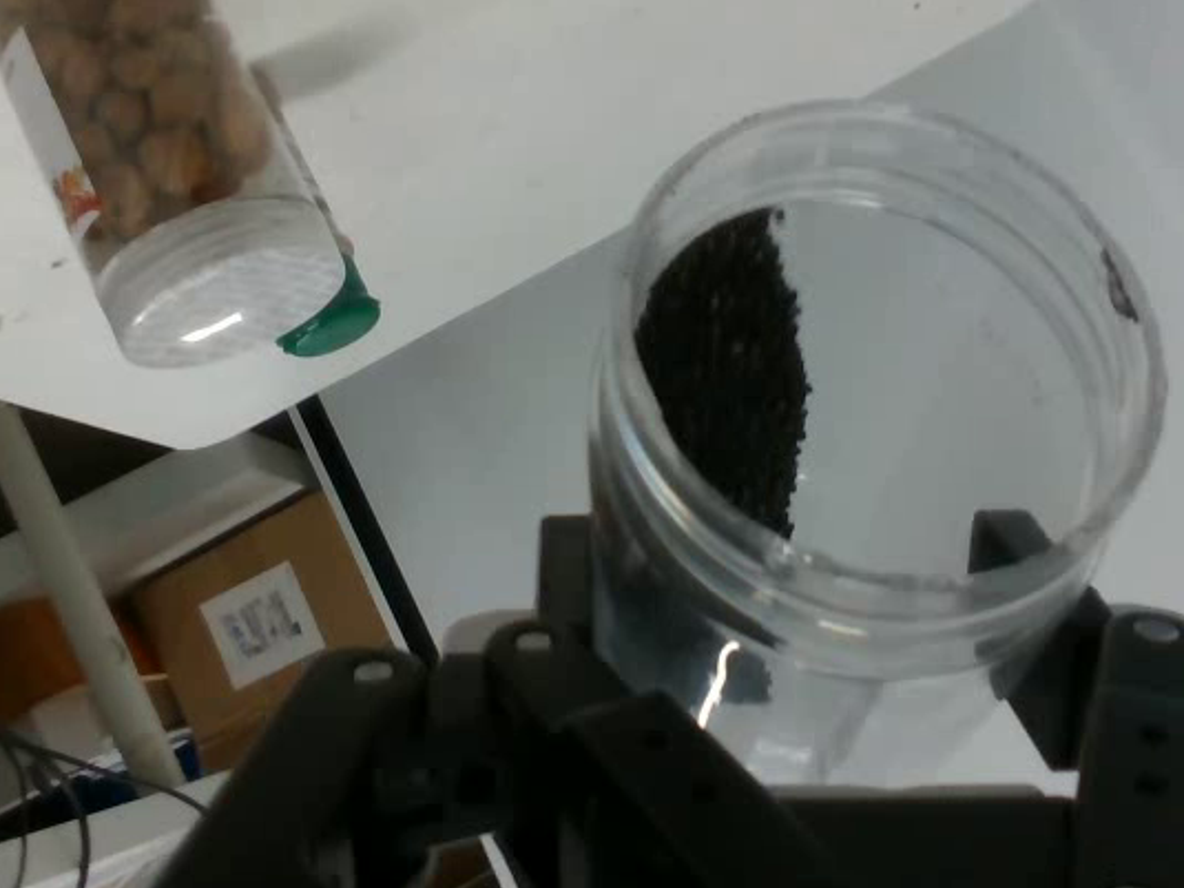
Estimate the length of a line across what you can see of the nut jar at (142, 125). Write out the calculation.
Physical size ~ 6.1 cm
Opposite edges: (43, 170), (249, 78)
Apparent size = sqrt((249 - 43)**2 + (170 - 78)**2) = 226 px
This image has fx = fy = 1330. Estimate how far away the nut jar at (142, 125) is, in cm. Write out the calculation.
Distance from the camera = focal length * physical size / apparent size = 1330 * 6.1 / 226 = 35.9 cm
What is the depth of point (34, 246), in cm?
53.4
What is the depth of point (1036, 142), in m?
0.973
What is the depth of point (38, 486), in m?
1.208
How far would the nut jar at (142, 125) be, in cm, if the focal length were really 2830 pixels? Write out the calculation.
Distance from the camera = focal length * physical size / apparent size = 2830 * 6.1 / 226 = 76.4 cm
